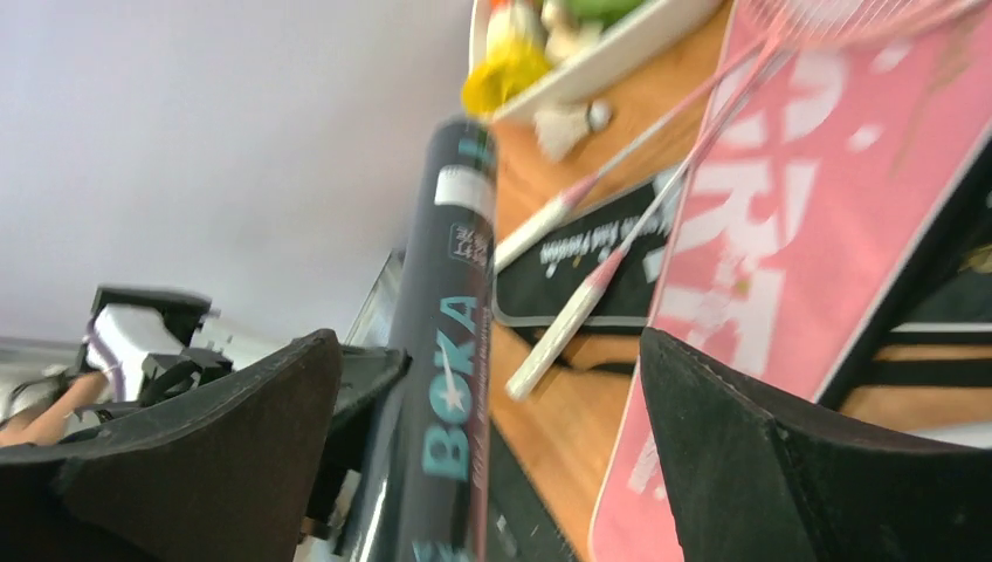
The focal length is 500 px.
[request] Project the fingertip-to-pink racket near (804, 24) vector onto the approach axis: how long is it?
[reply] approximately 0.338 m
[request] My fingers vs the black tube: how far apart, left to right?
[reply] 0.026 m left
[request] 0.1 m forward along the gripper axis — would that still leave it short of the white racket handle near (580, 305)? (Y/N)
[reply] Y
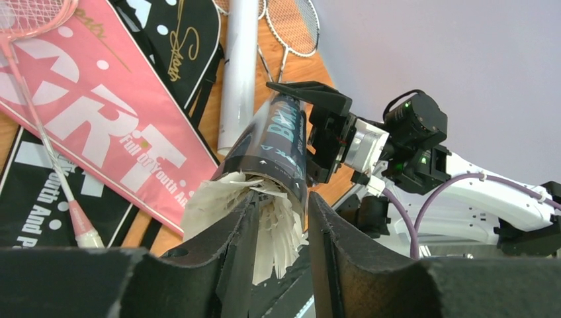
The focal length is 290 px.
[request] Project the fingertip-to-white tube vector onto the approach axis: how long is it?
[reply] approximately 0.386 m
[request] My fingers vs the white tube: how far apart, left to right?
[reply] 0.092 m left
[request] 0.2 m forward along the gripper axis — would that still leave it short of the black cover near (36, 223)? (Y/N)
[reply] N
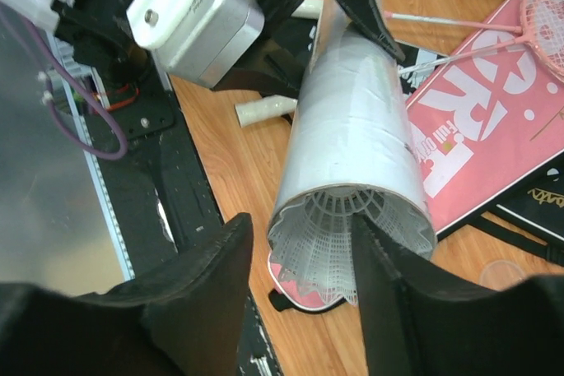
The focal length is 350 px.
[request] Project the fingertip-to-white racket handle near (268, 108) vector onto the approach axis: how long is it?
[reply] approximately 0.275 m
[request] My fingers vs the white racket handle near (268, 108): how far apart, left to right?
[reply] 0.038 m left
